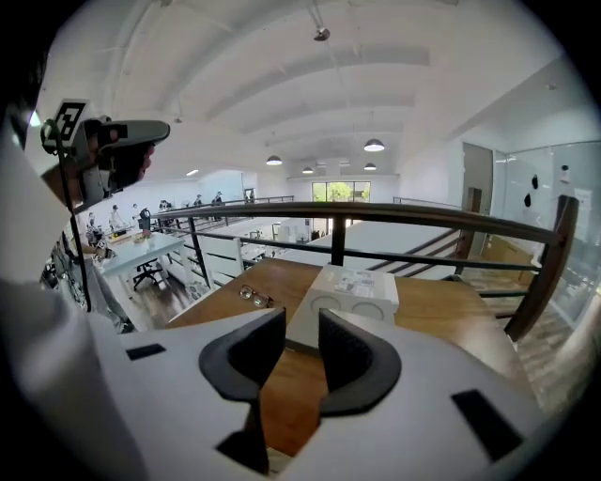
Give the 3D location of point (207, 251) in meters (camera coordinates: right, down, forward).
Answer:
(-0.628, 0.079, 0.841)

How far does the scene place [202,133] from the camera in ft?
11.046

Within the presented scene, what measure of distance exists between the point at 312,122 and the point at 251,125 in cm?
210.8

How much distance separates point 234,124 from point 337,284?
18.806 feet

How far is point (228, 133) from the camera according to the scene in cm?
404.8

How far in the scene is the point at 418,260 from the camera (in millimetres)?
514

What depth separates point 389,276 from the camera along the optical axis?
17.04 inches

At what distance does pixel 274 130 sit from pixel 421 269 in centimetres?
592.8

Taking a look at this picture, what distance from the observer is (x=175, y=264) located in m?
2.011

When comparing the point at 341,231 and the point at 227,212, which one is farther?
the point at 227,212

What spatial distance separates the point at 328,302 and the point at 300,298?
4.49 inches

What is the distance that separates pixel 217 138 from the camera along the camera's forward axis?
12.555 ft

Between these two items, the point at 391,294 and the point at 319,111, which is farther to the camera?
the point at 319,111

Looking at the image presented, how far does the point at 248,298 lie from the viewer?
442 mm

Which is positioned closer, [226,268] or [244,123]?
[226,268]

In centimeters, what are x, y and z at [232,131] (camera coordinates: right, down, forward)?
(-249.9, -392.4, 410.0)

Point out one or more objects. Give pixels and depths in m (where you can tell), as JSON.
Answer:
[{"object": "dark metal railing", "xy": [376, 221]}, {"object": "worktop", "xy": [451, 315]}, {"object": "box", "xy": [347, 296], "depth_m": 0.369}]

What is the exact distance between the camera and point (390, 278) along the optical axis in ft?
1.382
